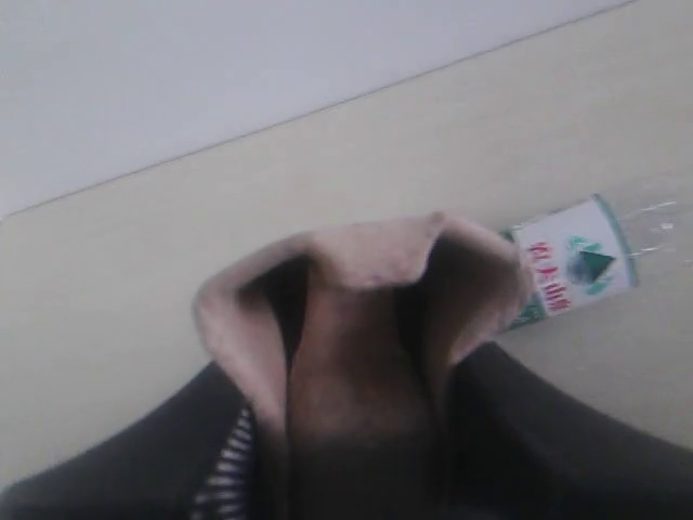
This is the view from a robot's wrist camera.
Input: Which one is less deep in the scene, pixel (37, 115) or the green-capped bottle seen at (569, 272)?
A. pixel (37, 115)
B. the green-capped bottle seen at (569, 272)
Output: B. the green-capped bottle seen at (569, 272)
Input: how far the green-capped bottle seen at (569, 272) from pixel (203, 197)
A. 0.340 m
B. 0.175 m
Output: A. 0.340 m
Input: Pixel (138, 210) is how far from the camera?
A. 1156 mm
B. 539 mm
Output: B. 539 mm
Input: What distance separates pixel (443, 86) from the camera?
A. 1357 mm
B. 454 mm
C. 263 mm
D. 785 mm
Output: B. 454 mm
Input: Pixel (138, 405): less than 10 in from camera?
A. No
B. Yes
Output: A. No
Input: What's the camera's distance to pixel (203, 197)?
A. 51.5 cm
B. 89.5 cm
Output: A. 51.5 cm
